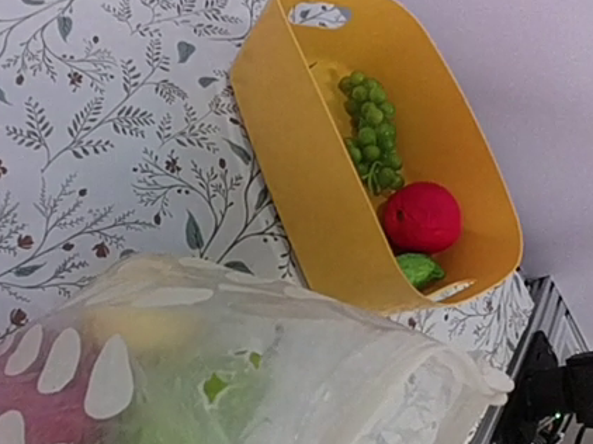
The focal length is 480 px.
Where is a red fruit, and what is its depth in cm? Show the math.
Location: (420, 219)
Opposite edges: (422, 183), (422, 252)
Size in the image = 252 - 183 = 69 px
Actual size ≈ 6.7 cm
Depth = focal length · actual size / size in the image = 480 · 6.7 / 69 = 46.6 cm
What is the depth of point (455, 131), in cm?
45.7
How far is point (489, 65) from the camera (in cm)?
54.5
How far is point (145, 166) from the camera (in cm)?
36.9
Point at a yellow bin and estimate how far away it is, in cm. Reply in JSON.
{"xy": [290, 68], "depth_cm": 34.5}
